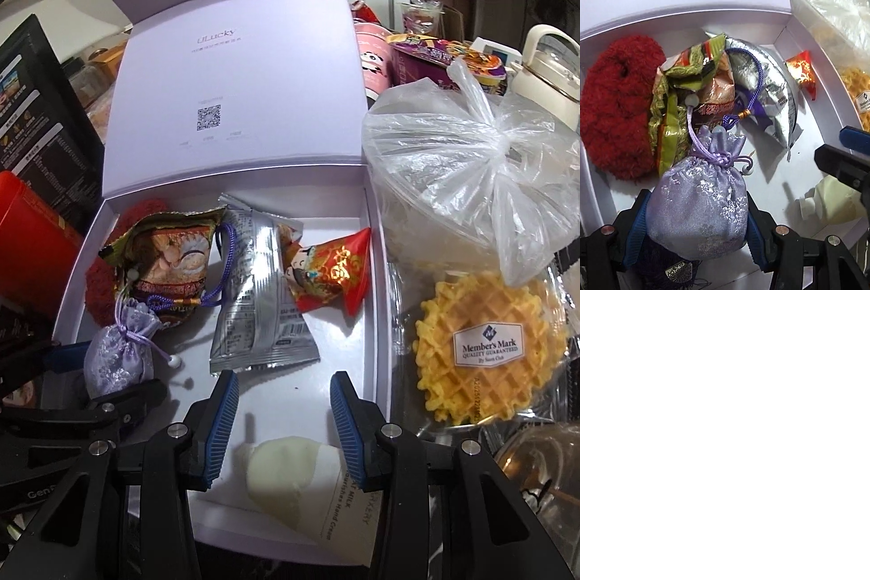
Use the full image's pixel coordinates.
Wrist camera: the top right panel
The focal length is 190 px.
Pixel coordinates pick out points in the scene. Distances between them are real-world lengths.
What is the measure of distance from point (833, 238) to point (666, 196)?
8.6cm

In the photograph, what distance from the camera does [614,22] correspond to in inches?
3.79

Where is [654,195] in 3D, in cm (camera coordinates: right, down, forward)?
(-3.7, 2.7, 9.1)

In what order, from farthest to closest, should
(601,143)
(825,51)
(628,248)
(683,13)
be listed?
(825,51) > (683,13) > (601,143) > (628,248)

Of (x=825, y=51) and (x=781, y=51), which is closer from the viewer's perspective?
(x=825, y=51)

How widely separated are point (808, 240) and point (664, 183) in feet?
0.258

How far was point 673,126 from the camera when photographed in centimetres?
10.1

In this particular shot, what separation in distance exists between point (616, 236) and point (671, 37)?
0.495ft

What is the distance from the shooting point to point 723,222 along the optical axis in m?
0.087

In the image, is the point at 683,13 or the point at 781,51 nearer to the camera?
the point at 683,13

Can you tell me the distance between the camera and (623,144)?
0.314ft

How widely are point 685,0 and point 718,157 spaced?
0.403 ft

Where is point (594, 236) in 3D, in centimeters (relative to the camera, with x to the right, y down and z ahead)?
(-5.5, 4.1, 6.0)

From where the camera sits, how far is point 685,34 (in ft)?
0.455

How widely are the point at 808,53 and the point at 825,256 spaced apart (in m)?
0.178

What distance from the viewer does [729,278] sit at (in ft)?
0.428

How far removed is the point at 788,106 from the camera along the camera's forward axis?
0.428 feet

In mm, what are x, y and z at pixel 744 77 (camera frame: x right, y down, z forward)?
(16, -52, 138)

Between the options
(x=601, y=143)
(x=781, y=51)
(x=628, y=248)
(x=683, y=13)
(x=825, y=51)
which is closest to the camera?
(x=628, y=248)

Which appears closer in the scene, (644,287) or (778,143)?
(644,287)

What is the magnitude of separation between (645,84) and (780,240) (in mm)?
115

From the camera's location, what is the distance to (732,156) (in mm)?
103

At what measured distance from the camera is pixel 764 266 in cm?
6.7
